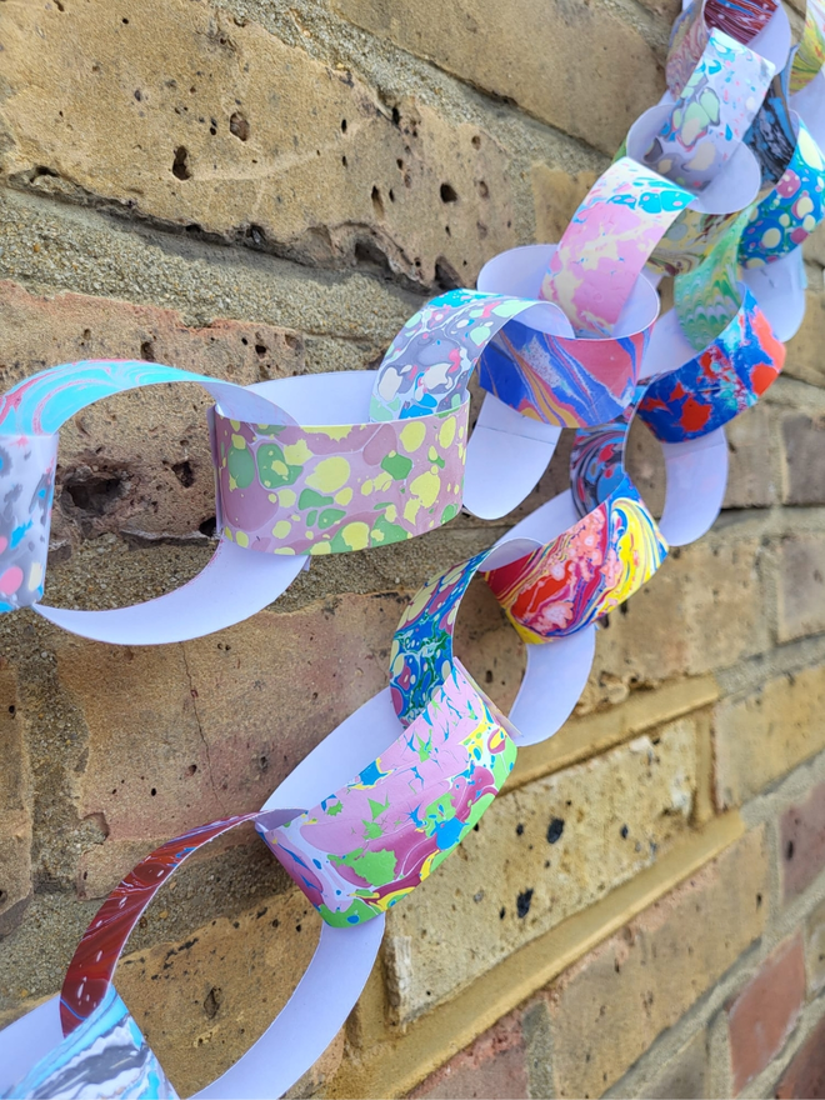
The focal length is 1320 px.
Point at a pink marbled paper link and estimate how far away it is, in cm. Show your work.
Location: (610, 244)
Edges: (569, 319), (651, 170)
Apparent size = sqrt((651 - 569)**2 + (319 - 170)**2) = 170 px
Real size ~ 5.7 cm
Depth = focal length * real size / apparent size = 1320 * 5.7 / 170 = 44.3 cm
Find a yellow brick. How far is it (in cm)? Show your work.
Location: (541, 864)
Edges: (389, 979), (694, 744)
Apparent size = sqrt((694 - 389)**2 + (979 - 744)**2) = 385 px
Real size ~ 15.2 cm
Depth = focal length * real size / apparent size = 1320 * 15.2 / 385 = 52.1 cm
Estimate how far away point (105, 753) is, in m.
0.38
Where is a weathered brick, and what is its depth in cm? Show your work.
Location: (234, 713)
Edges: (76, 780), (485, 604)
Apparent size = sqrt((485 - 76)**2 + (780 - 604)**2) = 445 px
Real size ~ 13.7 cm
Depth = focal length * real size / apparent size = 1320 * 13.7 / 445 = 40.6 cm
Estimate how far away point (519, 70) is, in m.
0.51
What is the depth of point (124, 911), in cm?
36.2
